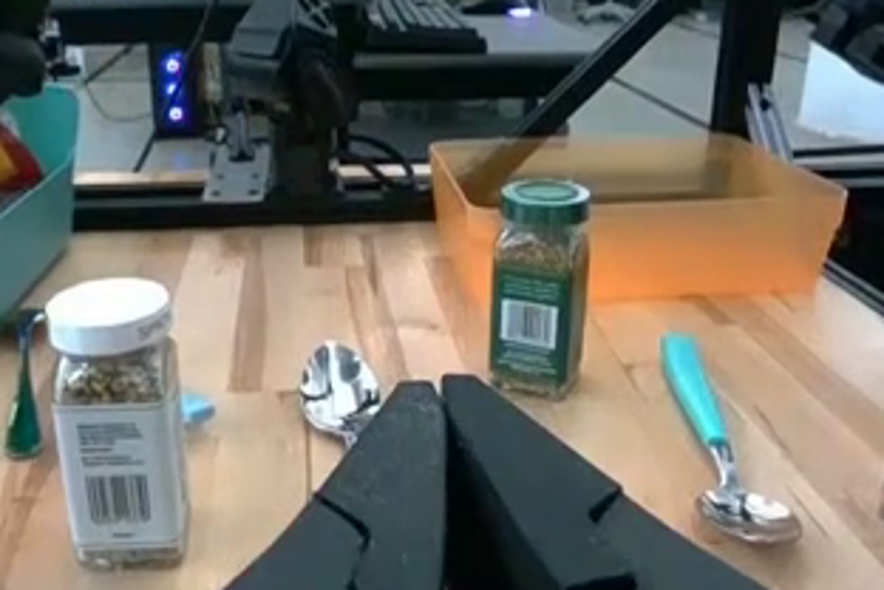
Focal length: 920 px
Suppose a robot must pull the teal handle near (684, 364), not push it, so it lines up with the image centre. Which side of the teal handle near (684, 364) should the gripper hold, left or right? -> left
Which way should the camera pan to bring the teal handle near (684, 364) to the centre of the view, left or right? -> right
